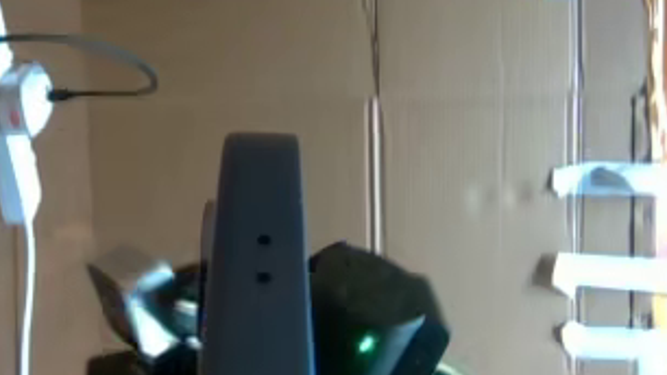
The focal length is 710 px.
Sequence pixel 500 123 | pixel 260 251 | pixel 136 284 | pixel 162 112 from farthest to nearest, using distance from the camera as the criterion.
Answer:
pixel 500 123
pixel 162 112
pixel 136 284
pixel 260 251

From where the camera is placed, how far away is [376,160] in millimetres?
1130

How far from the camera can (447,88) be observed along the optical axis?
1.136 m

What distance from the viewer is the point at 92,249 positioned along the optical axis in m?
1.040

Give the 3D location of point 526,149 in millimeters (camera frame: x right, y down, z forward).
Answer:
(290, -59, 1158)

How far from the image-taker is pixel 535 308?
1182 millimetres

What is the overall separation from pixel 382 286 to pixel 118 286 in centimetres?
13.0

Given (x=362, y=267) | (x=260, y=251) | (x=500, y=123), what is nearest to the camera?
(x=260, y=251)

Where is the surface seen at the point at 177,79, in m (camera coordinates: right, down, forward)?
(-0.244, -0.168, 1.081)

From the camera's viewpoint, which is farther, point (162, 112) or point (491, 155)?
point (491, 155)

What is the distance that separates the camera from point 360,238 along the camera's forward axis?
1137 mm

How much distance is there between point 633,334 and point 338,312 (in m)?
1.006

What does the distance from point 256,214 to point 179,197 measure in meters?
1.015

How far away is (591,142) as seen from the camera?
1169mm

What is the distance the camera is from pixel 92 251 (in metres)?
1.038

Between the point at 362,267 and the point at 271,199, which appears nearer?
the point at 271,199

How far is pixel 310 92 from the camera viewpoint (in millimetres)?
1109

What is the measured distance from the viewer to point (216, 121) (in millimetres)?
1093

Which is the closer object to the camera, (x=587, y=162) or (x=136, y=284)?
(x=136, y=284)

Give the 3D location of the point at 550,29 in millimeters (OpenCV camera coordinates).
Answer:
(324, -242, 1149)

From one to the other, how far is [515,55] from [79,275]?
733mm

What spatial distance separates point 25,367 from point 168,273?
47.0 centimetres

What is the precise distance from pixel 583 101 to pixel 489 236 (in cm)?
25.1
